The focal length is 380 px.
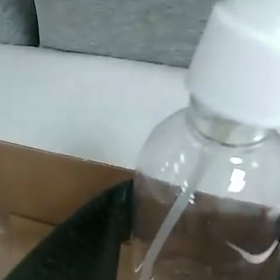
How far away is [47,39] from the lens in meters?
0.29

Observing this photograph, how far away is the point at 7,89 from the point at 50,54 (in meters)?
0.05

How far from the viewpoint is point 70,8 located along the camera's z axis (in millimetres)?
267

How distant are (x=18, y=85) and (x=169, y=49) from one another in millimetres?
113

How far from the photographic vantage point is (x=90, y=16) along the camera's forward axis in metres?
0.27

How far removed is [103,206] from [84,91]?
17.2 cm

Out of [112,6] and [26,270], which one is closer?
[26,270]

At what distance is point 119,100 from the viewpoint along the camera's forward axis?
0.882 ft

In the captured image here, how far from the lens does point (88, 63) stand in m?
0.30

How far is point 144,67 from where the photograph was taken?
0.975 feet

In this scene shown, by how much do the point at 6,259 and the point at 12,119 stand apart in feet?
0.33

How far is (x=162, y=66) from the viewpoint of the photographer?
298 mm

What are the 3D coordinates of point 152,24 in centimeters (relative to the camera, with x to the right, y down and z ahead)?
(0.9, -8.0, 26.5)

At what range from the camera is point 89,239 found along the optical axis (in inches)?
4.03

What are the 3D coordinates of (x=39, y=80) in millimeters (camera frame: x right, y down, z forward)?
(-74, -44, 284)

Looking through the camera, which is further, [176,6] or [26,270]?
[176,6]

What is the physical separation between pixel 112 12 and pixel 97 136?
0.285ft

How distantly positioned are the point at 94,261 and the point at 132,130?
6.24 inches

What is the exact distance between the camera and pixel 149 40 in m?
0.28

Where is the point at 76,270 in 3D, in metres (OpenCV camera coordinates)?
(-0.015, 0.031, 0.092)
